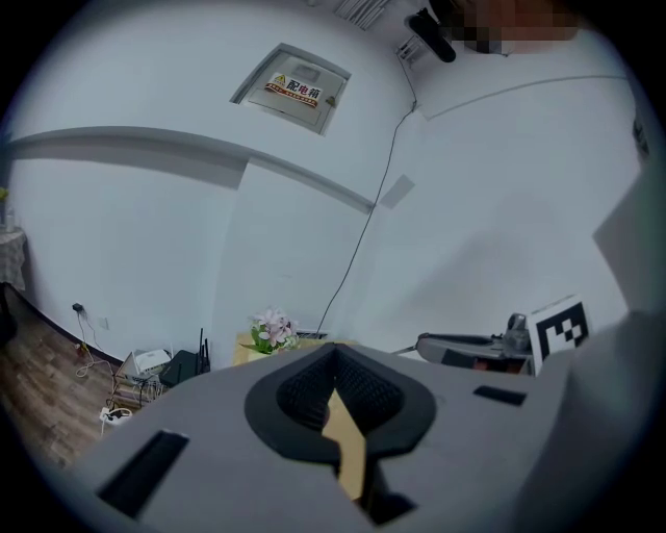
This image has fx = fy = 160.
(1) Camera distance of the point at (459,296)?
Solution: 469 mm.
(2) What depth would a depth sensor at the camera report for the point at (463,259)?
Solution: 481 mm.
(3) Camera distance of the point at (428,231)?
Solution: 633 mm.
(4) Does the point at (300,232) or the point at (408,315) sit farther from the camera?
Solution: The point at (300,232).
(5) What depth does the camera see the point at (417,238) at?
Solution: 671 mm.
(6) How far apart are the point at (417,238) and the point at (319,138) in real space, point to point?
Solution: 660 mm.
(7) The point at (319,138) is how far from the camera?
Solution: 625 mm.
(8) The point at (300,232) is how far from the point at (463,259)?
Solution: 699 mm.
